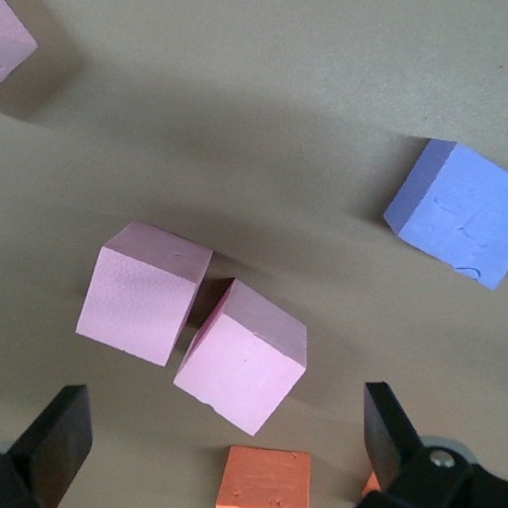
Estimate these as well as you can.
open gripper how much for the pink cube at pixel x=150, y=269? 0.059 m.
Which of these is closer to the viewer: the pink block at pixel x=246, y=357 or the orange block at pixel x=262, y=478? The pink block.
